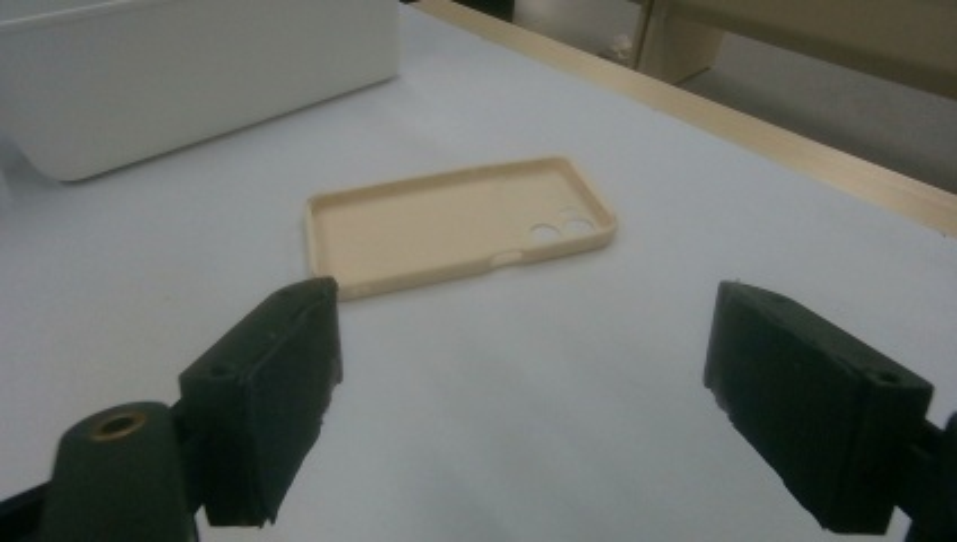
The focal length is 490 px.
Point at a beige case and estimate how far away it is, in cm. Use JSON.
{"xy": [452, 226], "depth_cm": 28.1}
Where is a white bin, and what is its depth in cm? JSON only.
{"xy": [168, 77], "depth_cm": 30.2}
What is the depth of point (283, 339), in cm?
7.3
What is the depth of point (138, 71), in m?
0.290
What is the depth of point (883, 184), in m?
0.354
